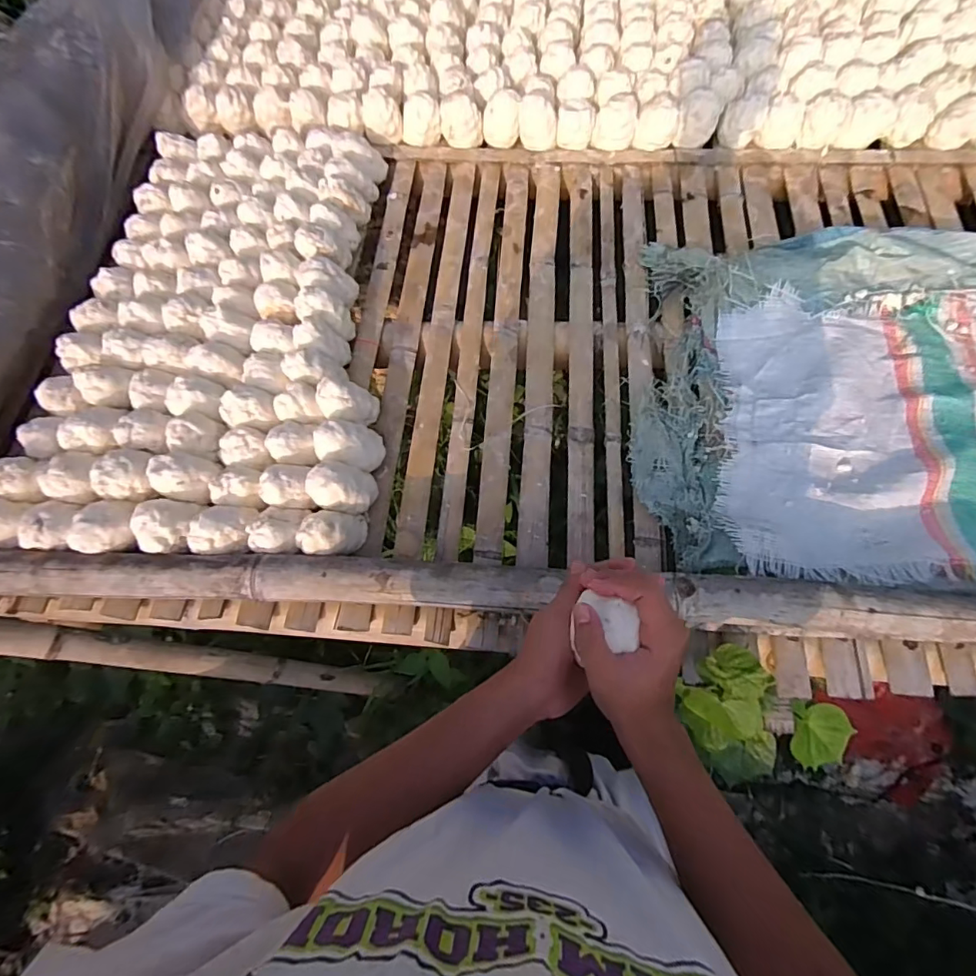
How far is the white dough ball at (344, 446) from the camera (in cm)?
75.8
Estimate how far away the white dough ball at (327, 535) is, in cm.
70.8
